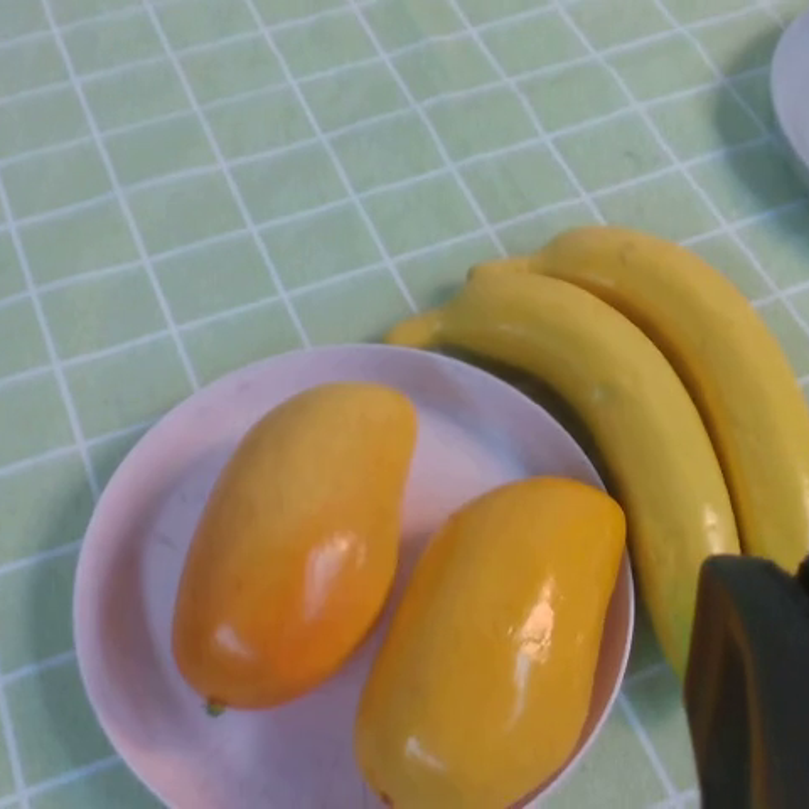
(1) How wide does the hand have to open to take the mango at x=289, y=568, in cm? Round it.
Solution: I'd say 6 centimetres.
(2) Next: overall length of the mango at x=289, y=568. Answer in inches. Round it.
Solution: That's around 4 inches.
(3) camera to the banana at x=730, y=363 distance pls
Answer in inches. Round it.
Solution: Looks like 14 inches.
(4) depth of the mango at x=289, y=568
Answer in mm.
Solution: About 296 millimetres from the camera.
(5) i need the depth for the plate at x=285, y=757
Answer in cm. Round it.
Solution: Depth: 33 centimetres.
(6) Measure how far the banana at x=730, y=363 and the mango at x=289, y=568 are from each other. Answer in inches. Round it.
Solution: I'd say 7 inches.
